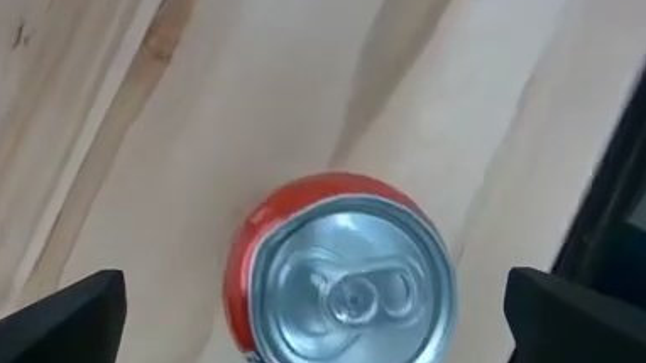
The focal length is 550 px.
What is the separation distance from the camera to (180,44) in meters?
0.255

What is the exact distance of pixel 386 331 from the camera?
0.142 meters

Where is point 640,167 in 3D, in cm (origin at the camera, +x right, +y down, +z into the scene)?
(16.2, -0.7, 29.7)

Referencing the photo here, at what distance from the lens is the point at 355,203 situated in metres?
0.138

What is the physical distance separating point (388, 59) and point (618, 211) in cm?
14.3

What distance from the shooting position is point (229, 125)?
26.0cm

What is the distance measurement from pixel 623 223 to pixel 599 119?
55 millimetres

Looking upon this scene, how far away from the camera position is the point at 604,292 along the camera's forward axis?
0.965 feet

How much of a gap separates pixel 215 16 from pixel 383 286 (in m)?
0.171

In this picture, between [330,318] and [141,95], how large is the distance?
16.2 centimetres

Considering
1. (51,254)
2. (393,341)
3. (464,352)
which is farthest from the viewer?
(464,352)

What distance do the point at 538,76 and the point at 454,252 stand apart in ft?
0.321

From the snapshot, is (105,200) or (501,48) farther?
(501,48)

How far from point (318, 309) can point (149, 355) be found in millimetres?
149

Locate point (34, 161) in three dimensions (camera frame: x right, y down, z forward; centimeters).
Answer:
(-13.4, -1.0, 24.3)

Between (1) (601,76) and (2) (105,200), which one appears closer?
(2) (105,200)

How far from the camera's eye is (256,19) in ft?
0.859

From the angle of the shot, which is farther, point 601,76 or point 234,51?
point 601,76

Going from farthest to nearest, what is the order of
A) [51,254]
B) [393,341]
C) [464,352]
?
[464,352], [51,254], [393,341]

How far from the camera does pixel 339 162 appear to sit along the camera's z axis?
26.8 centimetres

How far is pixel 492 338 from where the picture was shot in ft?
0.928

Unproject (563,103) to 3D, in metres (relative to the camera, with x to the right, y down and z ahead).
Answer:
(0.120, -0.039, 0.289)

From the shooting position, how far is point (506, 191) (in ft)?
0.932
